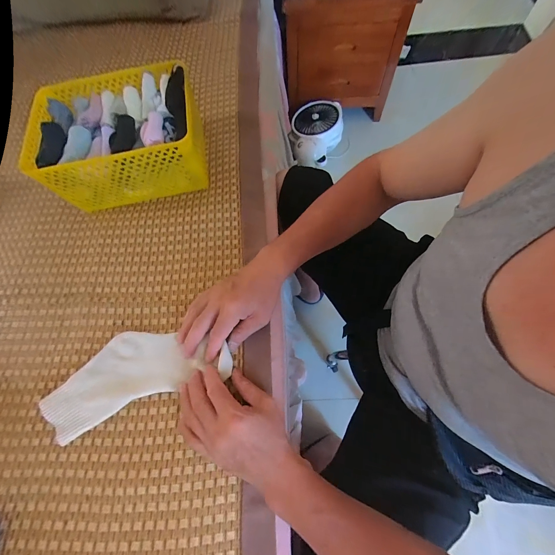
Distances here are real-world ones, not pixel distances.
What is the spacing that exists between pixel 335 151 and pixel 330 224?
895 mm

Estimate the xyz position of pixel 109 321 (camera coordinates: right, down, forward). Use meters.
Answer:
(-0.272, 0.070, 0.425)

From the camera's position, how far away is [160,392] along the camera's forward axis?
1.245ft

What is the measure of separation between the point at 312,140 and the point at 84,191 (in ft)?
2.802

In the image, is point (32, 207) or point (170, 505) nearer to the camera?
point (170, 505)

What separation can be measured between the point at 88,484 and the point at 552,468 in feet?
1.637

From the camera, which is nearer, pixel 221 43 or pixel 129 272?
pixel 129 272

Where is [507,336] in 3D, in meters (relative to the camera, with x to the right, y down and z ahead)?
(0.189, 0.049, 0.216)

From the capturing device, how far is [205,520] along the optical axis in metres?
0.328

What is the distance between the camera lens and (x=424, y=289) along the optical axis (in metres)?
0.333

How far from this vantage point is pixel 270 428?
322 millimetres

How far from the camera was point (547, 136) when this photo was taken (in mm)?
254

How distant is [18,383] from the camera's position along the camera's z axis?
393mm

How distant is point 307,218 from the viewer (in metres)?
0.402

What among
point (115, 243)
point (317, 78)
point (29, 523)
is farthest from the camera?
point (317, 78)

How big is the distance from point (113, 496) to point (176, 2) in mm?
1170

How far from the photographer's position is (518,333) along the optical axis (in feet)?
0.684

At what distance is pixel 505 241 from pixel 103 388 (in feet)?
1.645

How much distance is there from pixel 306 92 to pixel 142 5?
0.681 m

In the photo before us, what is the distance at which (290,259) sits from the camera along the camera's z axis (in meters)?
0.398

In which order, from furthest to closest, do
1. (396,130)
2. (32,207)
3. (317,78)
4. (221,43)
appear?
(396,130), (317,78), (221,43), (32,207)

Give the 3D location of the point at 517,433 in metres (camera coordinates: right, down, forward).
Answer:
(0.208, 0.135, 0.228)
